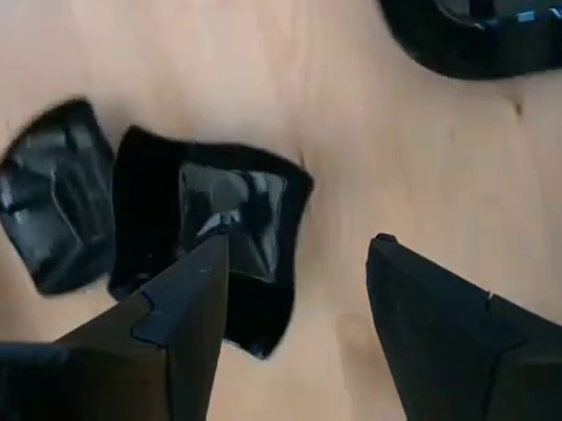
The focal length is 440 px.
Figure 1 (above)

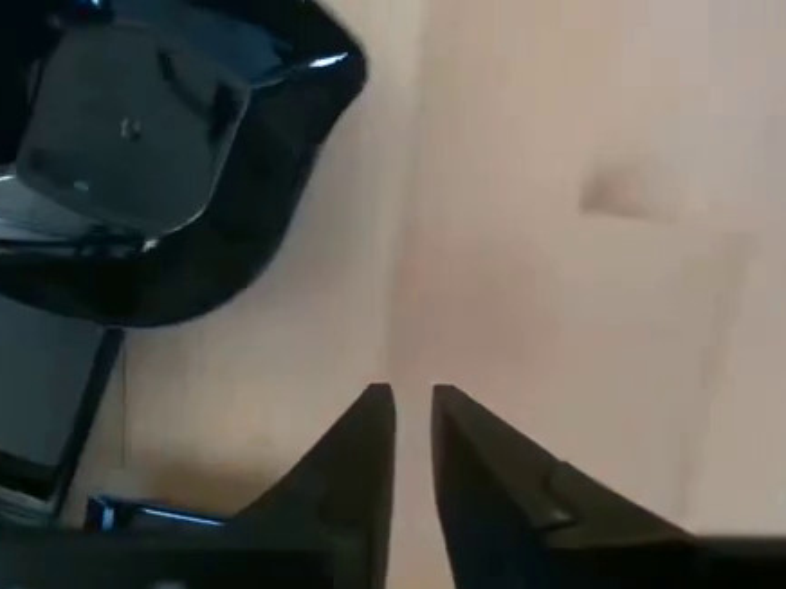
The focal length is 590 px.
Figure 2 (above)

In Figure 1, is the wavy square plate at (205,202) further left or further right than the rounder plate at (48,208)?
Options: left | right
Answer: right
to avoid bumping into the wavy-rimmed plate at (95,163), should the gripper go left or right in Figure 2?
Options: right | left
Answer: right
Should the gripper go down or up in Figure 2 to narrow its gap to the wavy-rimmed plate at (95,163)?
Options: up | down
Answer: up
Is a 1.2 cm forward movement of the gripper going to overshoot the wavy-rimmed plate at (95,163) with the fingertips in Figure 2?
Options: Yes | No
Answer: No
